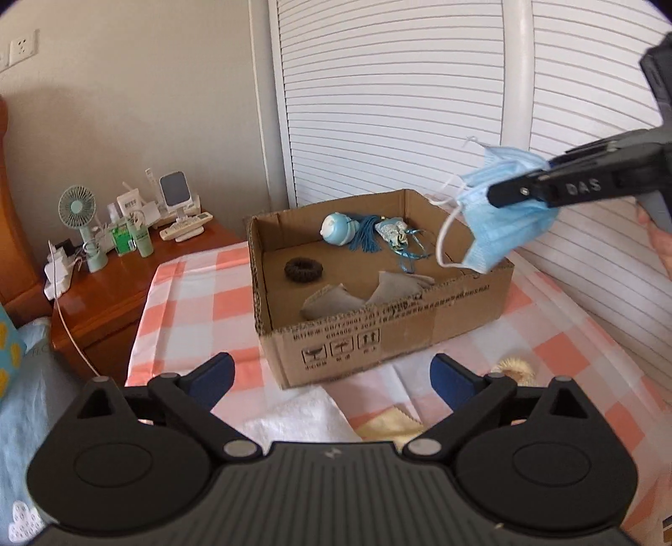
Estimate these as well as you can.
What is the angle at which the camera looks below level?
34 degrees.
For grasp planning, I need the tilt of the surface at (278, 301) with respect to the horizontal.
3 degrees.
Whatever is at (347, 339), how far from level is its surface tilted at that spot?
90 degrees.
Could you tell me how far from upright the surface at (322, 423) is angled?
83 degrees.
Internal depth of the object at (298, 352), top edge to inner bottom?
6.3 cm.
